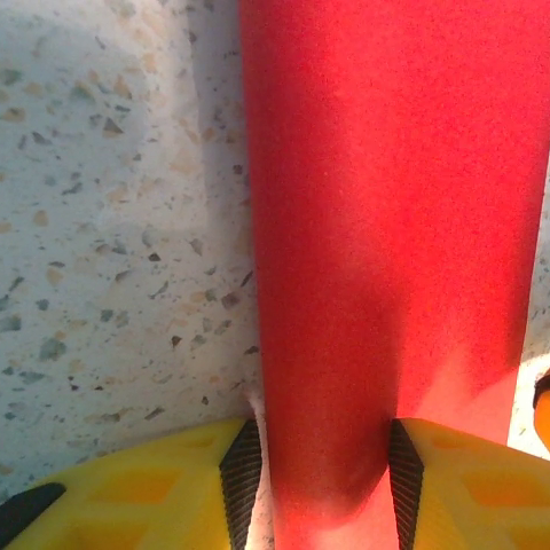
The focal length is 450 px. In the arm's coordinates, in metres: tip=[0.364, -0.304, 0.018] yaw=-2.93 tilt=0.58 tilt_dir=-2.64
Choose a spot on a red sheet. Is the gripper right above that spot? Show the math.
Red sheet: at (400, 115)
Where the gripper would land: (321, 438)
Error right in the image: about 0.012 m
Error up in the image: about 0.064 m
Image right, in the arm's axes = (cos(yaw), sin(yaw)) = (cos(-2.93), sin(-2.93)) = (-0.978, -0.210)
Image up, in the arm's axes = (-sin(yaw), cos(yaw)) = (0.210, -0.978)
Move = error right * image right + error up * image up = 0.012 * (-0.978, -0.210) + 0.064 * (0.210, -0.978) = (0.002, -0.065) m
Target = tip + move = (0.364, -0.304) + (0.002, -0.065) = (0.366, -0.369) m
Length of the move = sqrt(0.002^2 + (-0.065)^2) = 0.065 m
Lined up (within 0.02 m)? 0.065 >= 0.02, so no
